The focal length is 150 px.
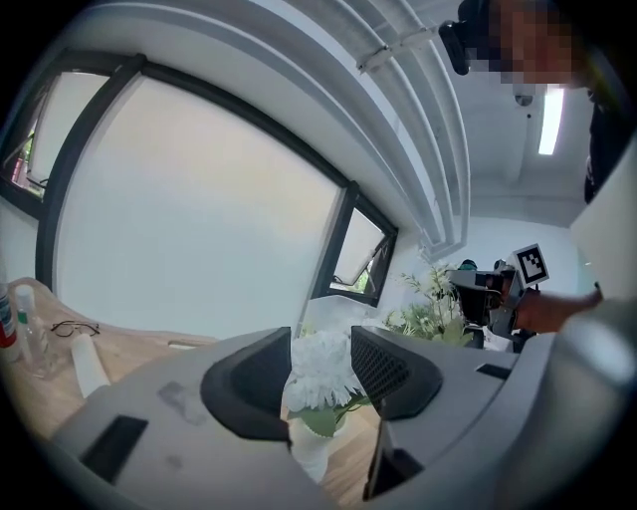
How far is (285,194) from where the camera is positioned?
84.5 cm

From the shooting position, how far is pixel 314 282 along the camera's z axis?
3.474ft

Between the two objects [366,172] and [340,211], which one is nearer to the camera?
[366,172]

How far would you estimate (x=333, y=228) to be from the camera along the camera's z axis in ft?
3.507

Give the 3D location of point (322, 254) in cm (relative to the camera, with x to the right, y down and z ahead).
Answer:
(2.2, 0.5, 107.0)

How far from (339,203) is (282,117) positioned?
0.686 m

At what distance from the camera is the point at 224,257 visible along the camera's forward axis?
2.259 ft

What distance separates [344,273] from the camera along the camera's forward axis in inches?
59.89

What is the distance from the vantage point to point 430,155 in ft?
2.441

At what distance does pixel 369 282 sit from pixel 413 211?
881 mm

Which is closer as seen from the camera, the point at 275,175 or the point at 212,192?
the point at 212,192

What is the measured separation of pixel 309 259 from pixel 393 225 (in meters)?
1.091

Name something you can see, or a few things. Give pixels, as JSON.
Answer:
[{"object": "vase", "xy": [311, 451]}, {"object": "white flowers", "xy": [321, 367]}]

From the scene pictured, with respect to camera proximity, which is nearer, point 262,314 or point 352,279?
point 262,314

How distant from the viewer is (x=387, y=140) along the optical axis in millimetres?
797

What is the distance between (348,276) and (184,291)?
1.405 metres

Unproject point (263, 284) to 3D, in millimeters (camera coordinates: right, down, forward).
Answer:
(-335, 181, 846)

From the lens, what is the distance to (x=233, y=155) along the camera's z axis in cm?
62.1
